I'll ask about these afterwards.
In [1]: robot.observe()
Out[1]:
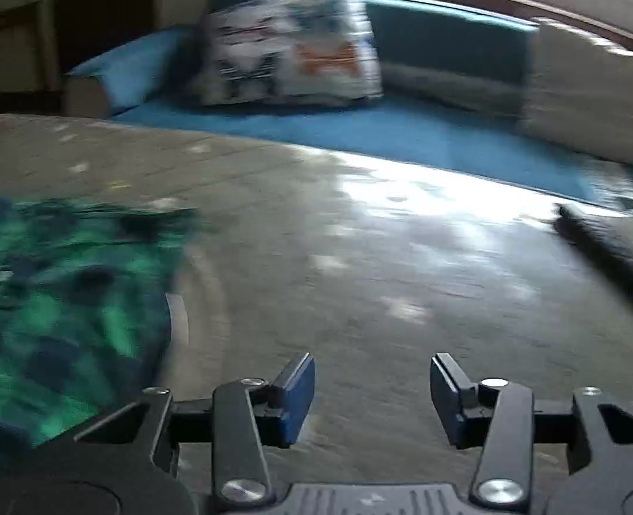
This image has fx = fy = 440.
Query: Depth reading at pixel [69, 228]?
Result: roughly 37.0 centimetres
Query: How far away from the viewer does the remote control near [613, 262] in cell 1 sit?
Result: roughly 33.9 centimetres
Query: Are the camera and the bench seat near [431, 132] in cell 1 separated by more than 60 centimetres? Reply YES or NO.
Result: YES
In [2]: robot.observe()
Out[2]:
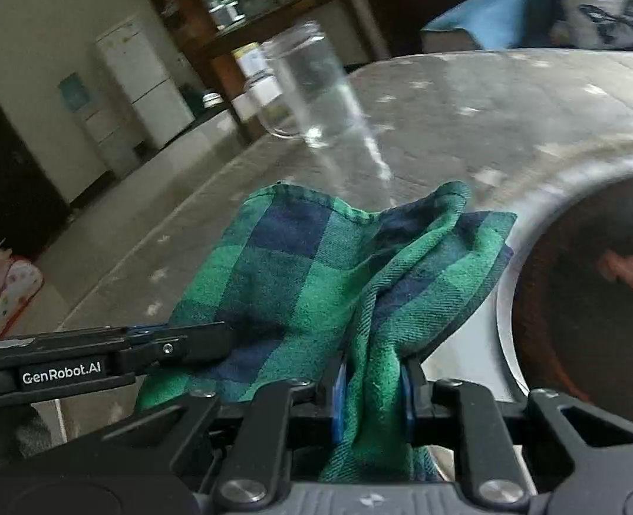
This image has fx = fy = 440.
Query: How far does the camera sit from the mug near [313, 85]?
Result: roughly 47.0 centimetres
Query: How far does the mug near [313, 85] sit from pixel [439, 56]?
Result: roughly 24.4 centimetres
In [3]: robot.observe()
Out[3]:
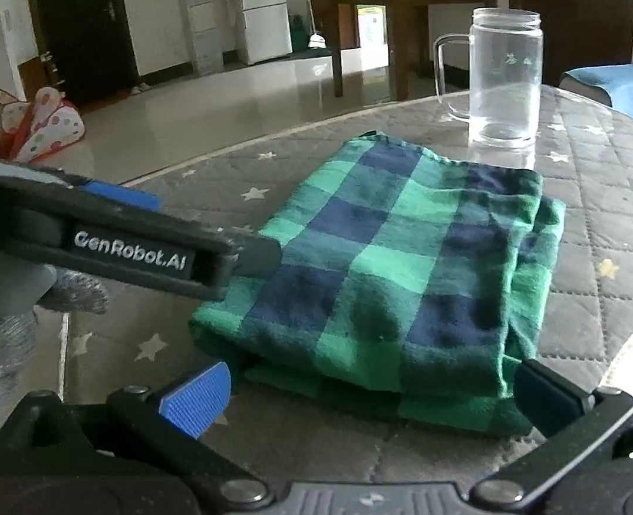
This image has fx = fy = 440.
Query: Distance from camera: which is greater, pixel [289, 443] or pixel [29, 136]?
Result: pixel [29, 136]
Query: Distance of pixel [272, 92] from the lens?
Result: roughly 337.3 centimetres
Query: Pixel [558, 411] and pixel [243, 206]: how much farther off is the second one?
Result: roughly 29.3 centimetres
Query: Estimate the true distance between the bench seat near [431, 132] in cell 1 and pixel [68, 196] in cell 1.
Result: roughly 119.0 centimetres
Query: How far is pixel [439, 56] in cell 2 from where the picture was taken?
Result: roughly 58.8 centimetres
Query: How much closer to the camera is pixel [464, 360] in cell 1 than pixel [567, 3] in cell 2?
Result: 85.9 centimetres
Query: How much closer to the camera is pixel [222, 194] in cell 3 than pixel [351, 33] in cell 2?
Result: 229.4 centimetres
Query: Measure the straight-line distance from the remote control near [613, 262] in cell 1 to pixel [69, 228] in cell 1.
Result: roughly 51.4 centimetres
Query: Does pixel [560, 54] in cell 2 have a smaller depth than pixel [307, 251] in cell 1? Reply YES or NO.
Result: NO
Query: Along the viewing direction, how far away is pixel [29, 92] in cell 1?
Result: roughly 240.5 centimetres
